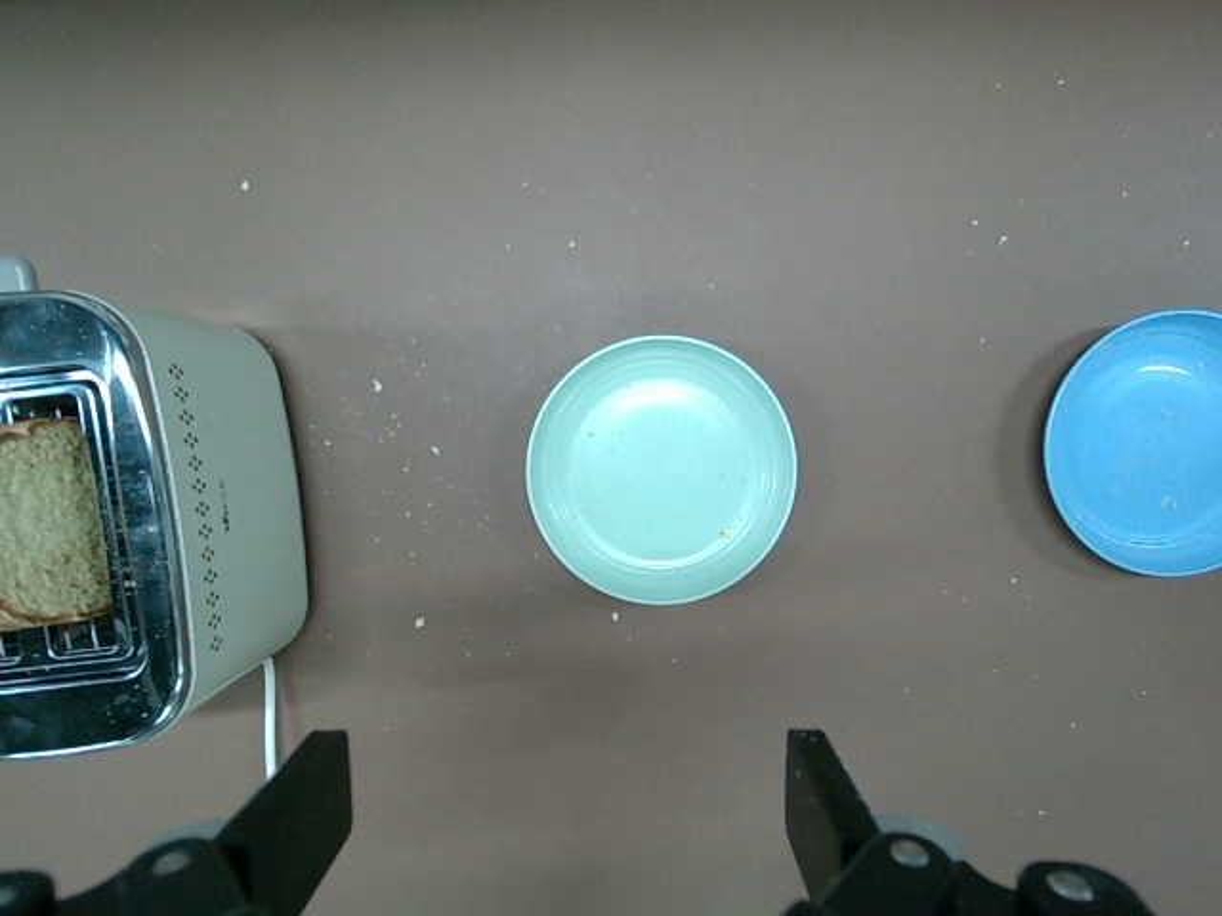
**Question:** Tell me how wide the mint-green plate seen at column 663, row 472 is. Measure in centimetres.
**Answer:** 19.9

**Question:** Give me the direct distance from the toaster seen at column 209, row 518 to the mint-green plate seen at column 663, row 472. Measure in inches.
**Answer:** 12.0

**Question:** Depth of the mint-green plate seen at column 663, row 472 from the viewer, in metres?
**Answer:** 0.560

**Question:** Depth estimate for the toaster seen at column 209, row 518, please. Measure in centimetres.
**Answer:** 42.3

